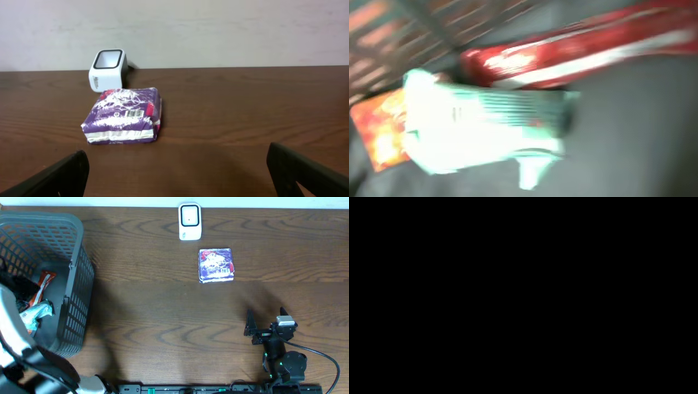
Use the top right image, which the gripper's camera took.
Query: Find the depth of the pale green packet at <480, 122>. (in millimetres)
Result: 187 mm
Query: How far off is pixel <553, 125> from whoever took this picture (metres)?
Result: 0.208 m
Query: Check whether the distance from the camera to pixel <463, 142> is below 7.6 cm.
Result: No
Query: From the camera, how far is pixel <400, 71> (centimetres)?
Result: 20.6 cm
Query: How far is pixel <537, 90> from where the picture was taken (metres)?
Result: 0.221 m
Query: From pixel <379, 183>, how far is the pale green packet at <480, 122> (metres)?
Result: 0.119 m
